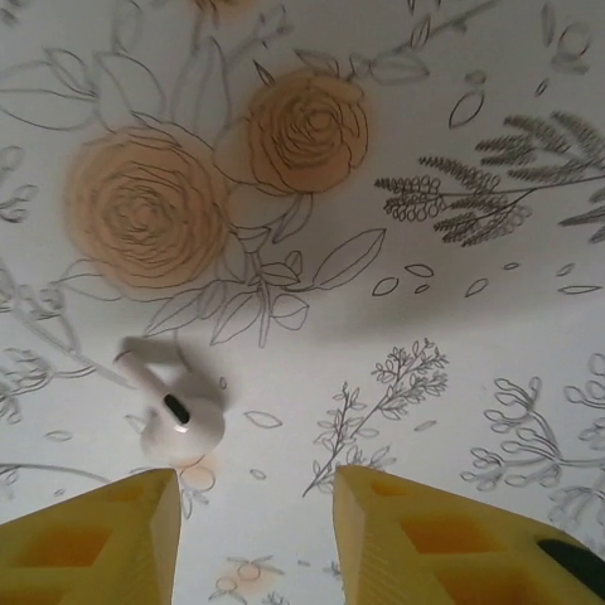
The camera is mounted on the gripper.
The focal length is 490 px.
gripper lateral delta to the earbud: Left by 1.8 centimeters.
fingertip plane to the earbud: 3.1 centimeters.
